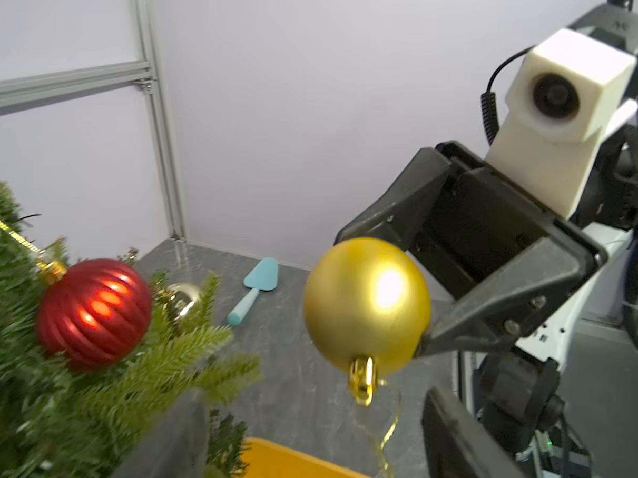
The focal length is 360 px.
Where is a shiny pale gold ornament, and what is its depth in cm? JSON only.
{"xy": [367, 307], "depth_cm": 13.0}
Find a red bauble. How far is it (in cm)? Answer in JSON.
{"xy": [97, 305], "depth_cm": 18.4}
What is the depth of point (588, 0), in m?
0.524
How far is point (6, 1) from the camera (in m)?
0.536
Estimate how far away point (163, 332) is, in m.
0.264
